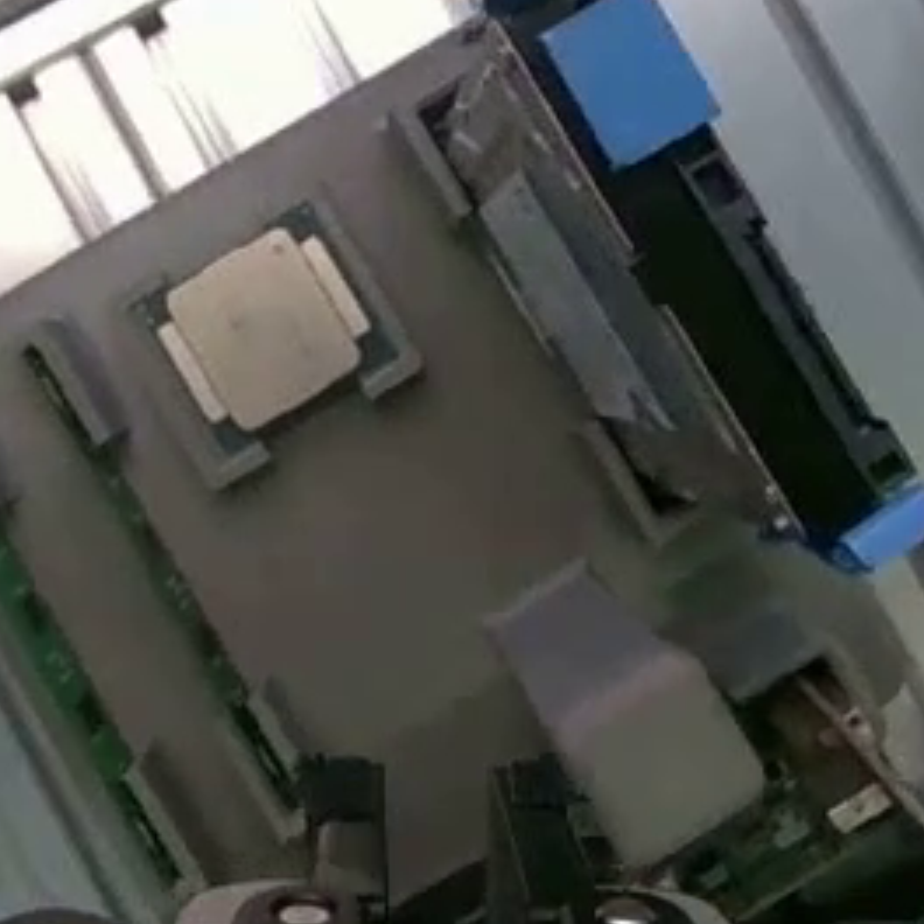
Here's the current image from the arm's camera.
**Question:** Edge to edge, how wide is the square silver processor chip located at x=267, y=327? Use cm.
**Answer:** 4.8 cm

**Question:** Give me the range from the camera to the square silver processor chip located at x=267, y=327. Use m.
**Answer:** 0.360 m

